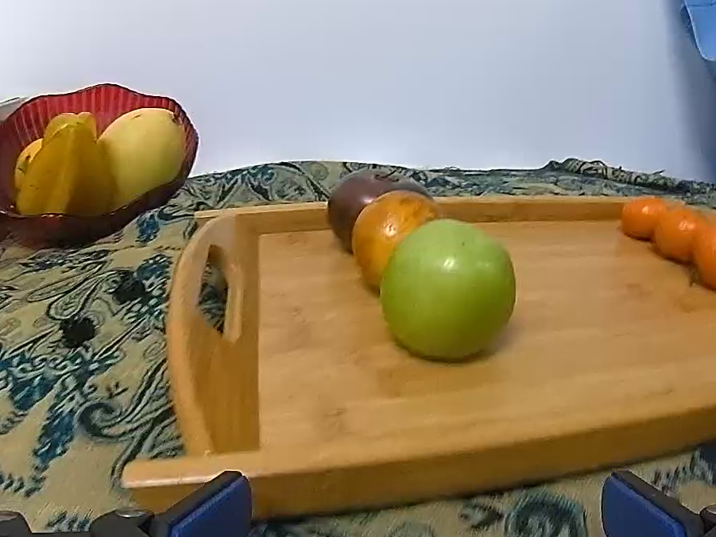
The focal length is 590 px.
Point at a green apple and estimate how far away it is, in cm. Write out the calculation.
Pixel: (448, 289)
Endpoints: (416, 354), (479, 228)
Size in the image = √((479 − 416)² + (354 − 228)²) = 141 px
Physical size ≈ 6.0 cm
Distance from the camera = focal length × physical size ÷ size in the image = 590 × 6.0 ÷ 141 = 25.1 cm
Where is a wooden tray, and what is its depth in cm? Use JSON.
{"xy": [616, 361], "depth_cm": 27.1}
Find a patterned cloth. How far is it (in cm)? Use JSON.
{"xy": [29, 386], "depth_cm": 24.5}
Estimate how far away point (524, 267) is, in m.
0.359
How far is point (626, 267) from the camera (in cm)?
37.1
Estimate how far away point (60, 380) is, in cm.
24.6
